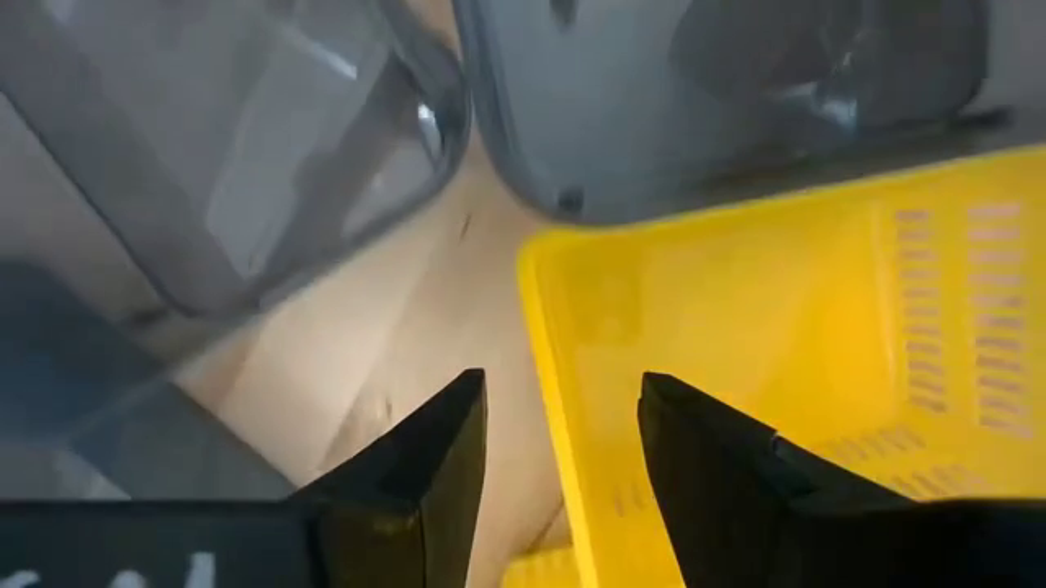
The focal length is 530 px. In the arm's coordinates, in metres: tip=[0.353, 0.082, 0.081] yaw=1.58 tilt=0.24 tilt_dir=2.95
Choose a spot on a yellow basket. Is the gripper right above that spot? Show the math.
Yellow basket: pixel (785, 327)
Spot straight below the gripper: (535, 316)
Offset right in the image: about 0.098 m
Offset up in the image: about -0.005 m
Image right, in the arm's axes = (cos(yaw), sin(yaw)) = (cos(1.58), sin(1.58)) = (-0.009, 1.000)
Image up, in the arm's axes = (-sin(yaw), cos(yaw)) = (-1.000, -0.009)
Move = offset right * image right + offset up * image up = 0.098 * (-0.009, 1.000) + (-0.005) * (-1.000, -0.009) = (0.004, 0.098) m
Goal = tip + move = (0.353, 0.082) + (0.004, 0.098) = (0.357, 0.180) m
Distance to move = sqrt(0.004^2 + 0.098^2) = 0.098 m
Lined up (within 0.02 m)? 0.098 >= 0.02, so no
